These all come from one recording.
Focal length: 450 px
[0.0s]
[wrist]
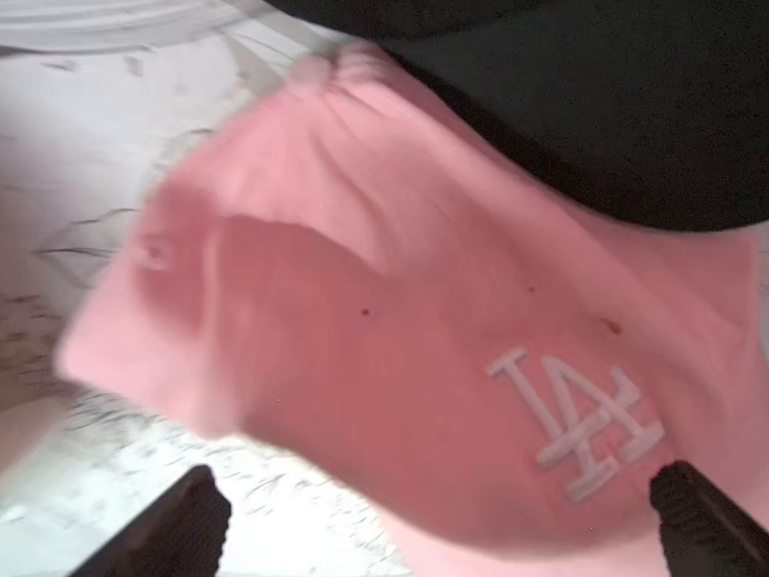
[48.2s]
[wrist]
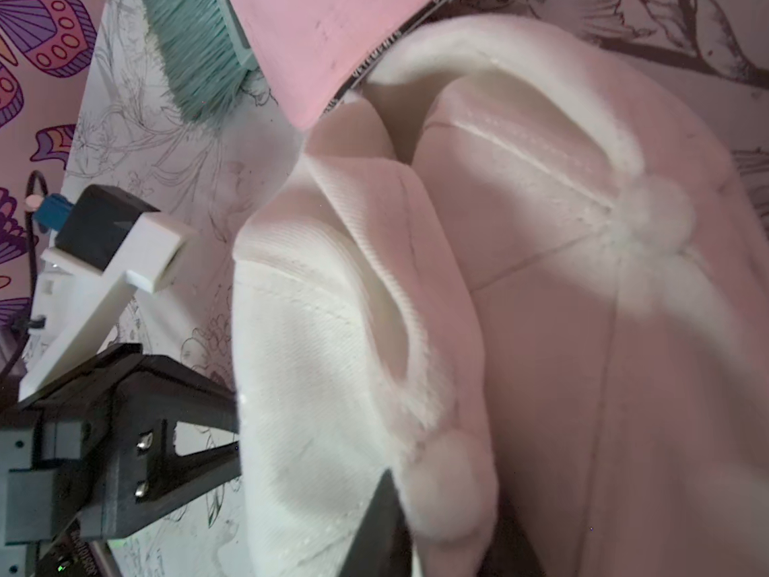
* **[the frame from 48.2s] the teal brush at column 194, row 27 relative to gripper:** left 16.3 cm; up 6.8 cm; forward 25.9 cm
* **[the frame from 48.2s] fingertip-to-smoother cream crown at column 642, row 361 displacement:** right 4.0 cm; up 2.6 cm; forward 0.8 cm
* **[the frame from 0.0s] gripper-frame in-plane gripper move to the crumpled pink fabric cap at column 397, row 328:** left 1.3 cm; up 0.7 cm
